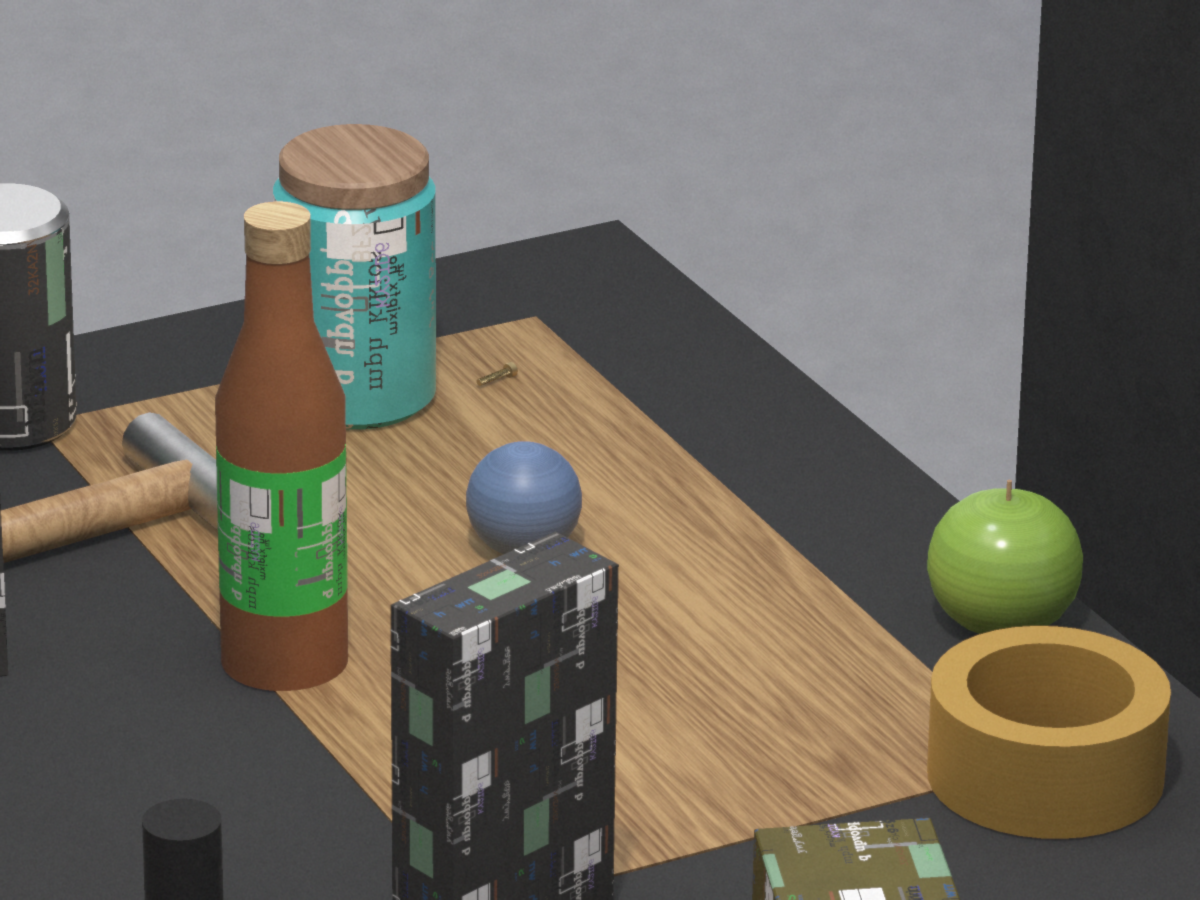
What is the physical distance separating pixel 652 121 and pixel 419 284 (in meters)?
2.54

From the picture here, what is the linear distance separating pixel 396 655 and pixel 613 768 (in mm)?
126

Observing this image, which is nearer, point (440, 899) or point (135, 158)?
point (440, 899)

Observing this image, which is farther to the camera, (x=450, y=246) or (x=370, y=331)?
(x=450, y=246)

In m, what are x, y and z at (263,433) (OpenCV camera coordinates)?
(-0.153, -0.008, 2.449)

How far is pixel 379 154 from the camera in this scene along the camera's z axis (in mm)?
2711

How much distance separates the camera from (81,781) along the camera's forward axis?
2440 millimetres

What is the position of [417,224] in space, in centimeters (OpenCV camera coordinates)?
(-9.2, -11.3, 270.3)

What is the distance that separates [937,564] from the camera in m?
2.55

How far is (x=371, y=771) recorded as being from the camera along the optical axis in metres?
2.45

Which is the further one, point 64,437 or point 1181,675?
point 1181,675

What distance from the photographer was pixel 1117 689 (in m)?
2.45

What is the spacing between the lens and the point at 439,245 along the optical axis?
16.377 feet

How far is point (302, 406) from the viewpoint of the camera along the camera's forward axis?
2448 mm

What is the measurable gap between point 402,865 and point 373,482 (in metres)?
0.44

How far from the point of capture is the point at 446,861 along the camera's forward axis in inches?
89.06

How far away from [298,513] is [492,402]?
0.32 m
